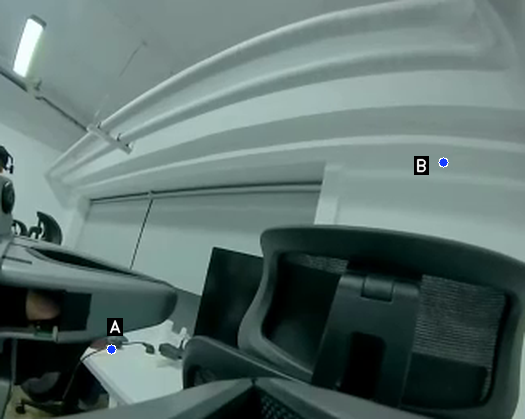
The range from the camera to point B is 0.873 metres.
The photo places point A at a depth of 0.689 metres.
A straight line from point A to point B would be 1.467 metres long.
